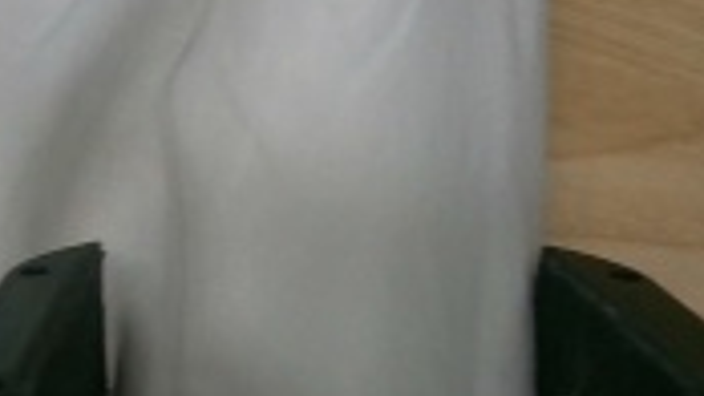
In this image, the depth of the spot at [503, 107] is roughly 122 millimetres.
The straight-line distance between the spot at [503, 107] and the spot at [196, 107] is 42 millimetres.
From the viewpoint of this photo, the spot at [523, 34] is 132 millimetres away.
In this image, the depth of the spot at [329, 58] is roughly 128 millimetres.
